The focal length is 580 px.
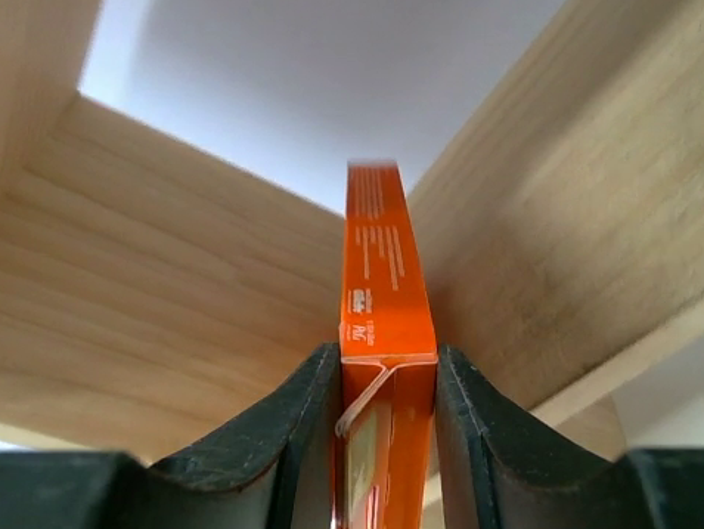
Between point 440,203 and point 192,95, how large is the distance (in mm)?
195

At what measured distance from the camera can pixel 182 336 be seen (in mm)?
276

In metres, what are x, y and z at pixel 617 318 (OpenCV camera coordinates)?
(0.085, 0.017, 0.180)

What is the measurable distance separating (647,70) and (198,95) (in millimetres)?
294

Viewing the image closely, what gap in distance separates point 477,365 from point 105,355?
0.513ft

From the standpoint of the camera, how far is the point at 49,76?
0.273m

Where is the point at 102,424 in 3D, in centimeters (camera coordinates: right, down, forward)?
(-9.8, 6.3, 23.3)

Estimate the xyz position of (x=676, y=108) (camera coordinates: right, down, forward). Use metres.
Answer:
(0.112, -0.054, 0.193)

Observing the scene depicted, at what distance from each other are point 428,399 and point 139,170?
0.815 feet

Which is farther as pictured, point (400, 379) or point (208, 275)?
point (208, 275)

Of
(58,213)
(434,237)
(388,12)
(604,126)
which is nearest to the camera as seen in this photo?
(604,126)

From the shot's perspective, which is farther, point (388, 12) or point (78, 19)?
point (388, 12)

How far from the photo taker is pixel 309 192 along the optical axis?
461 millimetres

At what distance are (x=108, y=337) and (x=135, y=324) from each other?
0.014m

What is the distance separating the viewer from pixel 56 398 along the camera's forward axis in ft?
0.756

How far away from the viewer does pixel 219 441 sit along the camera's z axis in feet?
0.281

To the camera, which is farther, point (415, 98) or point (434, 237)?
point (415, 98)

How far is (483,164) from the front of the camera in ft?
0.994

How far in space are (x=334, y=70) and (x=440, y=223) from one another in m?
0.143

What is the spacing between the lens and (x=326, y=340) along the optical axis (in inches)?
12.58

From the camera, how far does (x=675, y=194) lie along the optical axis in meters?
0.178

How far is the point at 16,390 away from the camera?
0.737 feet

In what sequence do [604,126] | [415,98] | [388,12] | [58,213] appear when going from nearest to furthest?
[604,126] → [58,213] → [388,12] → [415,98]
